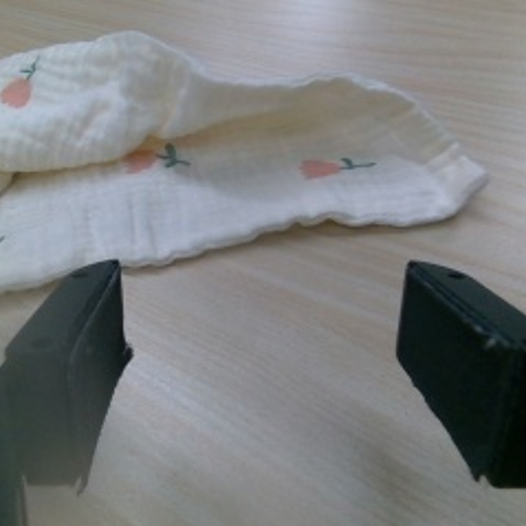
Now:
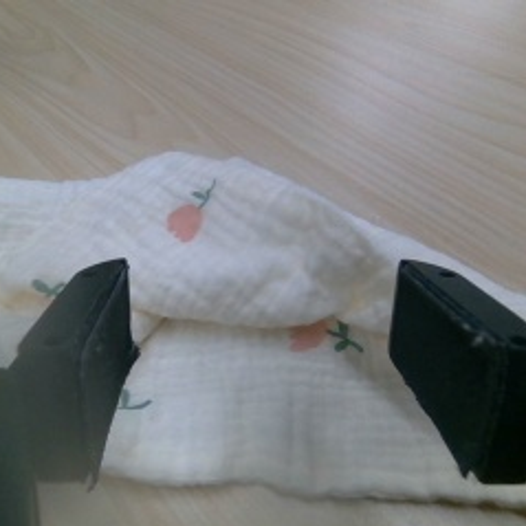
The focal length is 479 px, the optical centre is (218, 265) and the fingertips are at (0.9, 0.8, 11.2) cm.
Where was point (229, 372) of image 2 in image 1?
[76, 203]
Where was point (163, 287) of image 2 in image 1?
[1, 139]
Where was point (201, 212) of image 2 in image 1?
[29, 82]
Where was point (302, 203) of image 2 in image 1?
[109, 42]
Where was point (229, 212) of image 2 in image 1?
[54, 75]
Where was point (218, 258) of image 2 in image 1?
[48, 108]
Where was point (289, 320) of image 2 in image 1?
[118, 142]
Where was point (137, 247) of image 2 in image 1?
out of view
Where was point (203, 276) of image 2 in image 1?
[35, 121]
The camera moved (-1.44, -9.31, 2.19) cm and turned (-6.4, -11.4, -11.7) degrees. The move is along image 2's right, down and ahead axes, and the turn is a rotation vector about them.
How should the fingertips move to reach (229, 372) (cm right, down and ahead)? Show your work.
Same point in image 1: (76, 203)
Lens distortion: small
Without the rotation = (76, 203) rotated by (6.4, 11.4, 11.7) degrees = (193, 133)
Parallax in y = 133 - 372 = -239 px
Pixels from centre = 133 - 265 = -132 px
Depth = (focal length * move down - pixels from centre * move ahead) / parallax = (479 * (-9.31) - (-132) * 2.19) / (-239) = (-4459.49 - (-289.08)) / (-239) = -4170.41 / (-239) = 17.4 cm
Right of the camera = (x - centre x) * depth / focal length = (229 - 218) * 17.4 / 479 = 0.4 cm
Down from the camera = (y - centre y) * depth / focal length = (372 - 265) * 17.4 / 479 = 3.9 cm
From the fingertips = (right, down, depth) - fingertips = (0.4, 3.9, 17.4) - (0.9, 0.8, 11.2) = (-0.5, 3.1, 6.2) cm
Between the fingers? no
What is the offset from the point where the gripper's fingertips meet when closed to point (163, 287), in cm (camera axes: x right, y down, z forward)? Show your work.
Same point in image 1: (1, 139)
Lens distortion: small
Without the rotation = (1, 139) rotated by (6.4, 11.4, 11.7) degrees = (135, 58)
Parallax in y = 58 - 287 = -229 px
Pixels from centre = 58 - 265 = -207 px
Depth = (focal length * move down - pixels from centre * move ahead) / parallax = (479 * (-9.31) - (-207) * 2.19) / (-229) = (-4459.49 - (-453.33)) / (-229) = -4006.16 / (-229) = 17.5 cm
Right of the camera = (x - centre x) * depth / focal length = (163 - 218) * 17.5 / 479 = -2.0 cm
Down from the camera = (y - centre y) * depth / focal length = (287 - 265) * 17.5 / 479 = 0.8 cm
From the fingertips = (right, down, depth) - fingertips = (-2.0, 0.8, 17.5) - (0.9, 0.8, 11.2) = (-2.9, 0.0, 6.3) cm
Between the fingers? no
